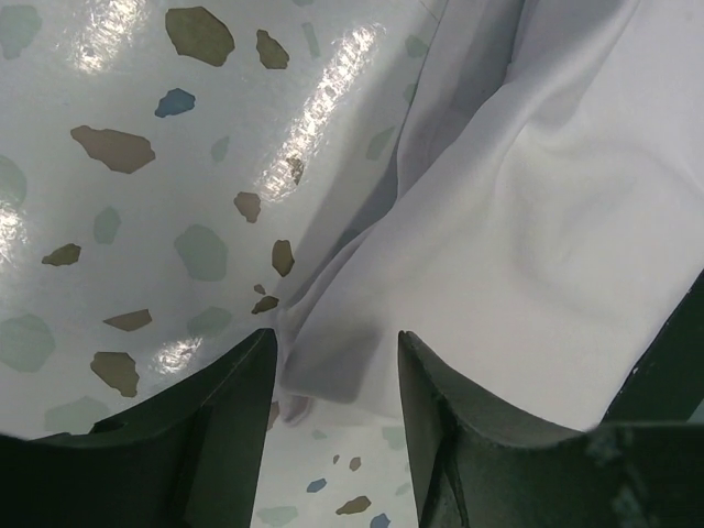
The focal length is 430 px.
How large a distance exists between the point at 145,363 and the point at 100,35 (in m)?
0.101

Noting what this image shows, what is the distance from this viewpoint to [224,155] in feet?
0.447

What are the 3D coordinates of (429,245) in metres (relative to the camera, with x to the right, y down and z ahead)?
(0.022, -0.007, 0.134)

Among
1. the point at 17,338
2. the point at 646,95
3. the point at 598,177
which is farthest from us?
the point at 646,95

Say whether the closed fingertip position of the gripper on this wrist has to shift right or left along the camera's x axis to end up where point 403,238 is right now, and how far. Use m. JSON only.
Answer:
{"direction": "right", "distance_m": 0.022}

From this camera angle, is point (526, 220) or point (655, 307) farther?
point (655, 307)

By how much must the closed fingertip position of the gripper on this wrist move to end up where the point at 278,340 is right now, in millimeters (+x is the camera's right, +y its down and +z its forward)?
(-23, 4, 18)

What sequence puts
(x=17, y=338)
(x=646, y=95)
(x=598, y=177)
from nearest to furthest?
(x=17, y=338) < (x=598, y=177) < (x=646, y=95)

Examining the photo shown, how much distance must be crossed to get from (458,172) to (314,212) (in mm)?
56

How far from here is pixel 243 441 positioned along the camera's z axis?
10.3 cm

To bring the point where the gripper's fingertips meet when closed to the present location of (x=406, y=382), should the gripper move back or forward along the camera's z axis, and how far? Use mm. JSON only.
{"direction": "back", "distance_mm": 27}

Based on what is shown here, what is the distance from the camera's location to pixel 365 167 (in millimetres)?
159

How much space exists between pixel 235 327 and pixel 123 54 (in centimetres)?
9.2

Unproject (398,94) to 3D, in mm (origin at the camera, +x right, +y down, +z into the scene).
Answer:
(14, -63, 154)

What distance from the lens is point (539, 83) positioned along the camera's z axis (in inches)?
4.44

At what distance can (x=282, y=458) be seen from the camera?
0.613 ft

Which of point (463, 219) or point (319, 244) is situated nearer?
point (463, 219)

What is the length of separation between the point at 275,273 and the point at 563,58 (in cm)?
11.2

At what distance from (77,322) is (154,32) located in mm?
90

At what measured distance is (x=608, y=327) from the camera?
0.185 m

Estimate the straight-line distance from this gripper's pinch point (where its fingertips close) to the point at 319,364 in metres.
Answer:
0.012

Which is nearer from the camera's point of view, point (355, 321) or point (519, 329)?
point (355, 321)

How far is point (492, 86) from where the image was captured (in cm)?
17.0

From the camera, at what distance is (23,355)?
0.427 ft

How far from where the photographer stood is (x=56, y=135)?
4.56 inches

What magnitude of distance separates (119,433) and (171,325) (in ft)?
0.285

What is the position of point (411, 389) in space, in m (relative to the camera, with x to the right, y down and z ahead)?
(0.014, 0.032, 0.111)
